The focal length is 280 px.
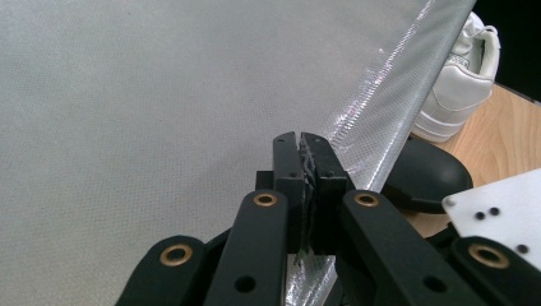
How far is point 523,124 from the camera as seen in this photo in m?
0.41

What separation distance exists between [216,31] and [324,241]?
0.418 ft

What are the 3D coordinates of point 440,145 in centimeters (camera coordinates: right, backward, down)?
(22.9, -37.1, -1.0)

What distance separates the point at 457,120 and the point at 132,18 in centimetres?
35.7

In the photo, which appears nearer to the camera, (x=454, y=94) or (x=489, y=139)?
(x=454, y=94)

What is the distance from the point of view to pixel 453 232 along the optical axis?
201mm

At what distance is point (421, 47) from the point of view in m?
0.15

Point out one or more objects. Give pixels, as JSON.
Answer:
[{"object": "shelf fabric", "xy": [128, 96]}]

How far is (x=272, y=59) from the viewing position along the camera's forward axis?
152 millimetres

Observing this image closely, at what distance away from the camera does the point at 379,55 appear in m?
0.16

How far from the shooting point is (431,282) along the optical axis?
1.94 inches

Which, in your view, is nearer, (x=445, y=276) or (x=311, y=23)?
(x=445, y=276)

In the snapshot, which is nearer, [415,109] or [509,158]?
[415,109]

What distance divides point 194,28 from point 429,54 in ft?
0.42

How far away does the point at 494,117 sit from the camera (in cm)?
41.0

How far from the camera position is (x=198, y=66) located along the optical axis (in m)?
0.15

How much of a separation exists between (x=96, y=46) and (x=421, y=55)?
0.17m

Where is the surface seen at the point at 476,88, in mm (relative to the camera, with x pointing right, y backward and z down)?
(225, -300, -70)
